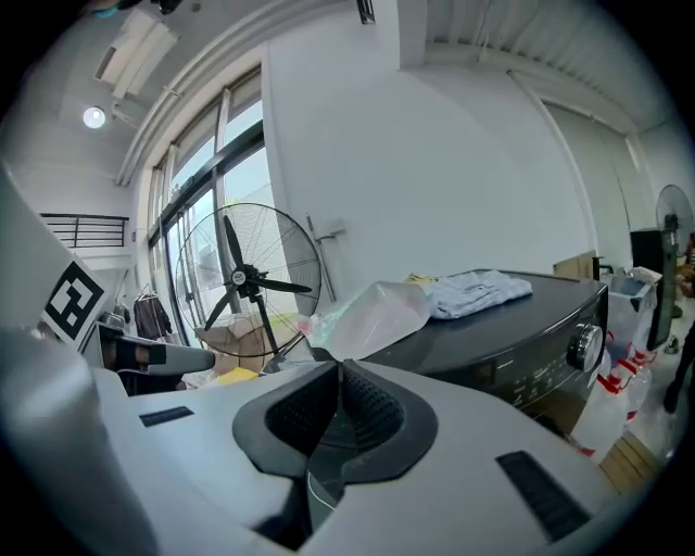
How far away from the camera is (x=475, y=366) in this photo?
0.12 m

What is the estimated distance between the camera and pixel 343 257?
907 mm

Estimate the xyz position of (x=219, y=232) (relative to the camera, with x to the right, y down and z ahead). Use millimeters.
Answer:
(-1306, -489, 1457)

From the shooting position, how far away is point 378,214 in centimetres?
83.9

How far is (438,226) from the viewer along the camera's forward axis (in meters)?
0.77

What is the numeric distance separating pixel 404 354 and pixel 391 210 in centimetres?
80.7

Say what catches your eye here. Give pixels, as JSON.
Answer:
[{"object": "knob", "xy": [585, 345]}]

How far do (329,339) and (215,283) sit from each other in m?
1.98

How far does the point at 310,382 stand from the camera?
0.08m

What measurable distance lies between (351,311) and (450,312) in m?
0.16

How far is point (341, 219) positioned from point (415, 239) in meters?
0.41

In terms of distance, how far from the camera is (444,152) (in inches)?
27.90

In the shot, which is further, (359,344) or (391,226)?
(391,226)

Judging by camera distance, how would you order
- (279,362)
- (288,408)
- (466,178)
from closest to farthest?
1. (288,408)
2. (279,362)
3. (466,178)

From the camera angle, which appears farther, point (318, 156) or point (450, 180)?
point (318, 156)

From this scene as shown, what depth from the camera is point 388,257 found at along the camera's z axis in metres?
0.85

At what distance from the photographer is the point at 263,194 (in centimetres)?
133.1

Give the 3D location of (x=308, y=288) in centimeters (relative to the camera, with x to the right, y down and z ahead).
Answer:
(-17.4, 4.5, 80.3)
